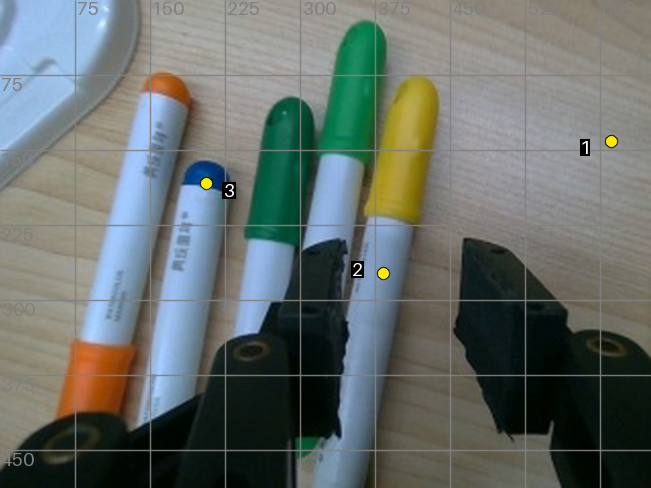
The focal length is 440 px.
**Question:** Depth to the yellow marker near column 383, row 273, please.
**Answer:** Approx. 13.0 cm

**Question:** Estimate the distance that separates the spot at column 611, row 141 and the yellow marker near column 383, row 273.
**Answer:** Approx. 8.8 cm

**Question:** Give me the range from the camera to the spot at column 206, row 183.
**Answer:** Approx. 14.1 cm

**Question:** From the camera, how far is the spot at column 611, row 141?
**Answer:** Approx. 13.7 cm

